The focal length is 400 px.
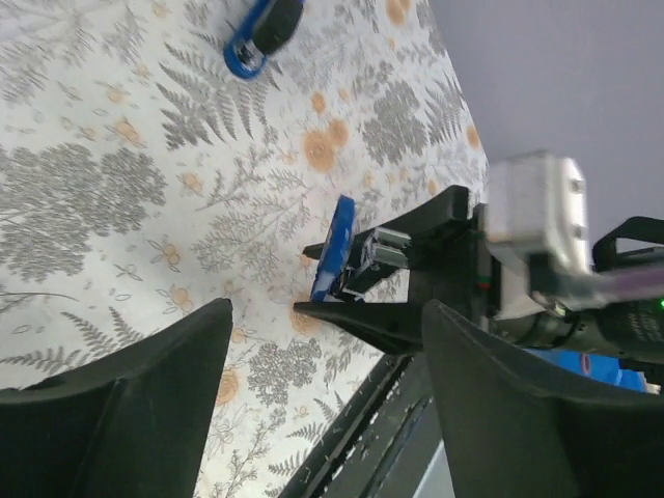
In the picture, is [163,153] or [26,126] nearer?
[26,126]

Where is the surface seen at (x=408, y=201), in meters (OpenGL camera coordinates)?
(0.097, 0.070, -0.534)

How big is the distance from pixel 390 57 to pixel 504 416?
55.2 centimetres

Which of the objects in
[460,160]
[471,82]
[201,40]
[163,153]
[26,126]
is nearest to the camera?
[26,126]

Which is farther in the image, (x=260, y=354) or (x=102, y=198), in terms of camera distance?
(x=260, y=354)

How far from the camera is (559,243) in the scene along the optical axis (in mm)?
142

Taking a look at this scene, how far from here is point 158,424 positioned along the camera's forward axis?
0.289ft

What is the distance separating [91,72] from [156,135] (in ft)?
0.191

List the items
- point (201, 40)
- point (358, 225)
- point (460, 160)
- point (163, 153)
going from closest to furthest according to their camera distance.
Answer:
point (163, 153) < point (201, 40) < point (358, 225) < point (460, 160)

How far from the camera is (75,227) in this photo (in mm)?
269

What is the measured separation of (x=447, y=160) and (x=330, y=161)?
25.1cm

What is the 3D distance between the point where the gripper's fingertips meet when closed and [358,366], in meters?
0.309

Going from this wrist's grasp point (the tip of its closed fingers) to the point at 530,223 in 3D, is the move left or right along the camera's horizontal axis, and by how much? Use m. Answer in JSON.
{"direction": "right", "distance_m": 0.075}

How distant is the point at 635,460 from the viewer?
5.0 cm

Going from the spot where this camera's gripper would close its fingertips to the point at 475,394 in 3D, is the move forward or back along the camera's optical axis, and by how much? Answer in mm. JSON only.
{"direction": "back", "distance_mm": 54}

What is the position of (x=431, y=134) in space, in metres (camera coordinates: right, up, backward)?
(0.142, 0.176, -0.590)

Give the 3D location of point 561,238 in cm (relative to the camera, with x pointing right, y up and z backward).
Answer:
(8.0, 0.6, -14.2)

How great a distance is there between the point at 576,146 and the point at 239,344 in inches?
25.75

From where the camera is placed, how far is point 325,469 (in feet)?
1.305

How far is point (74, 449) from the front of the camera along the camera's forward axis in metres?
0.060

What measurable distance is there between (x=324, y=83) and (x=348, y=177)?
108mm

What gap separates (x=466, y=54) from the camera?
0.691 metres

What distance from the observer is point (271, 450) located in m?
0.354

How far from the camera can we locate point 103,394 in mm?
67

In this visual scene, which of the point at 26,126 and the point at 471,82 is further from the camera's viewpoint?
the point at 471,82

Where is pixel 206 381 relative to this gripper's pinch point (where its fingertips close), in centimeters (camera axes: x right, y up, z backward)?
(-3.5, -2.0, 2.8)

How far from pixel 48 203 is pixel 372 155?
34.2 cm
